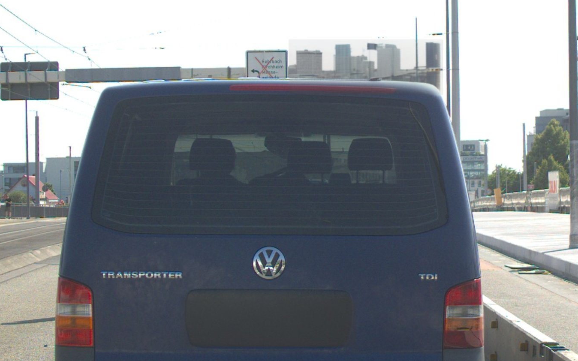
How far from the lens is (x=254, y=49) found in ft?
252

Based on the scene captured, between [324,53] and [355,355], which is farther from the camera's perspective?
[324,53]

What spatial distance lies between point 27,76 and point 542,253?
53047 mm

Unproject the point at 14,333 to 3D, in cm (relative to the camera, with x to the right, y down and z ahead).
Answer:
(-266, 147, 1433)

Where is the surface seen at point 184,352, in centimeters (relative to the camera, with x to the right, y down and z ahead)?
(-41, 67, 579)

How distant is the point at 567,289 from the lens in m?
21.5

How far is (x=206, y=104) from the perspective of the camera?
19.4ft

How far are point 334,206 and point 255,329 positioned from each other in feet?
1.92

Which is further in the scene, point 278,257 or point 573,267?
point 573,267

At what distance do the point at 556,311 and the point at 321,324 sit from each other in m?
11.6

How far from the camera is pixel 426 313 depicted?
5814 mm

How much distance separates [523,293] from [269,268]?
14272 millimetres

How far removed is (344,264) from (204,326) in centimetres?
61

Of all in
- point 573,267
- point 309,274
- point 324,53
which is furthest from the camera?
point 324,53

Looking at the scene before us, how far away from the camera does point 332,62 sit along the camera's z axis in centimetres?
7680

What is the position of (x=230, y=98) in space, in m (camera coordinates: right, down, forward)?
(-0.23, -0.32, 5.90)

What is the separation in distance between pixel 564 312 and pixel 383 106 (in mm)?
11454

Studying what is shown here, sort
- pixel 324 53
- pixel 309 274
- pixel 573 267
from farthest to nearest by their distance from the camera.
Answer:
pixel 324 53 → pixel 573 267 → pixel 309 274

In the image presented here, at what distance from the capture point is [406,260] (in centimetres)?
580

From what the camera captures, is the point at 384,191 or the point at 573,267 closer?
the point at 384,191

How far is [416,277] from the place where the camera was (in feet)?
19.0

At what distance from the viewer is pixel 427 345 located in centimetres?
579

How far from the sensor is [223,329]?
19.2ft
